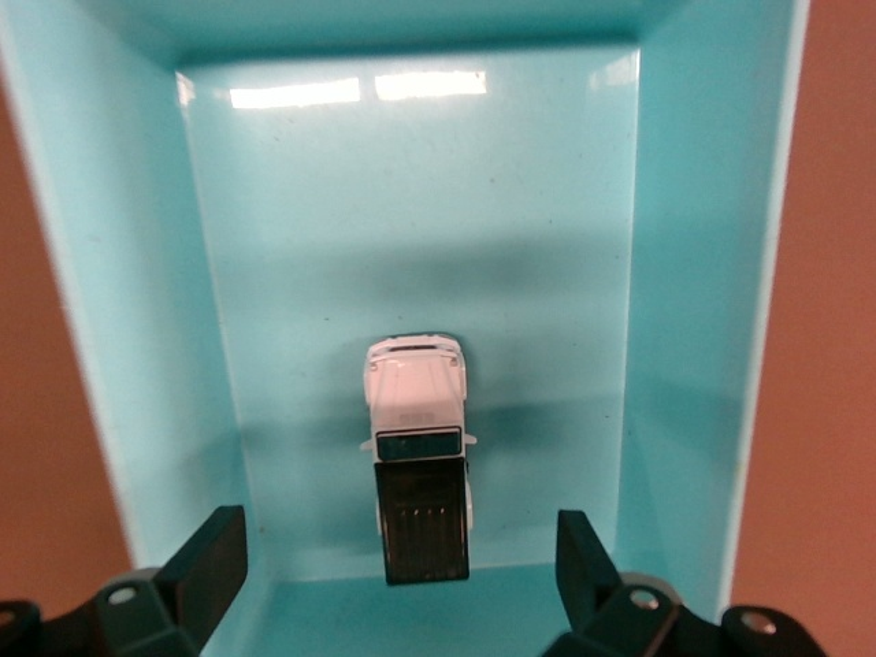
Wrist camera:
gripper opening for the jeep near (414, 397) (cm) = 4
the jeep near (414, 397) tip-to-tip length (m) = 0.12
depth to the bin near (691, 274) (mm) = 224
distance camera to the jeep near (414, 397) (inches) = 10
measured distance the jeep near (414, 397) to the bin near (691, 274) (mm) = 136
